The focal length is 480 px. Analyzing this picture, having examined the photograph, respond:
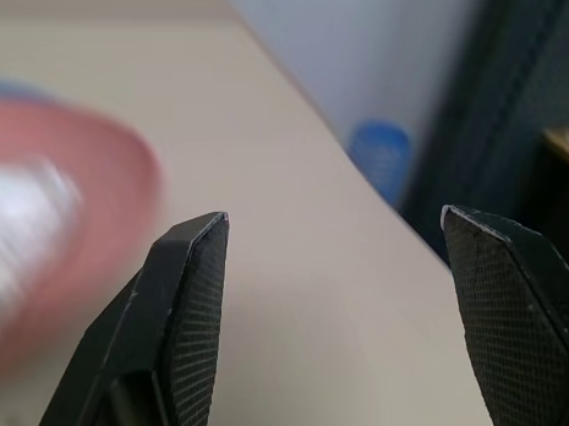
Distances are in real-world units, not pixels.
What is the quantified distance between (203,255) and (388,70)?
87.1 cm

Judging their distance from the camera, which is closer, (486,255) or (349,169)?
(486,255)

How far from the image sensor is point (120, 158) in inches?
9.09

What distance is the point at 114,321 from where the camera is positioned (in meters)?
0.07

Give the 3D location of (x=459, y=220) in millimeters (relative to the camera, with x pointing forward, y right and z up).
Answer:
(95, 34, -1)

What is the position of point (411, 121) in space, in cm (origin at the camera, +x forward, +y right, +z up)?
(97.7, 25.8, 18.6)

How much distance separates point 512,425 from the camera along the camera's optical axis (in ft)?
0.24

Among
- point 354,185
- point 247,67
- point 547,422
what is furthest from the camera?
point 247,67

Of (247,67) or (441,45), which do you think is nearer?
(247,67)

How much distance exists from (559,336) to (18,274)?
0.18 metres

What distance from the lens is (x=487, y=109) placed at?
2.685 ft

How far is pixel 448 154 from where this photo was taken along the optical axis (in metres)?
0.91

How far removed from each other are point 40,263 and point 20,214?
0.091 feet

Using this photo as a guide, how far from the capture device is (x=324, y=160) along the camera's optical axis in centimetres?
30.5

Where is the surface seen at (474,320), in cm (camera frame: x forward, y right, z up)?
(8.9, 3.5, -2.0)

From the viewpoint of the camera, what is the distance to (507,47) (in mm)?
779

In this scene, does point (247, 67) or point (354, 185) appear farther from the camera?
point (247, 67)

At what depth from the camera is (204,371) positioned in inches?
3.01

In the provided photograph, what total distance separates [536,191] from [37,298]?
96.3 cm

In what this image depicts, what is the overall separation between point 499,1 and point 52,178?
85.5cm

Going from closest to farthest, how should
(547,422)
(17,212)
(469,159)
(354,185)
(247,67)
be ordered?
1. (547,422)
2. (17,212)
3. (354,185)
4. (247,67)
5. (469,159)

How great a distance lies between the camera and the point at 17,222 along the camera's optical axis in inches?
7.72
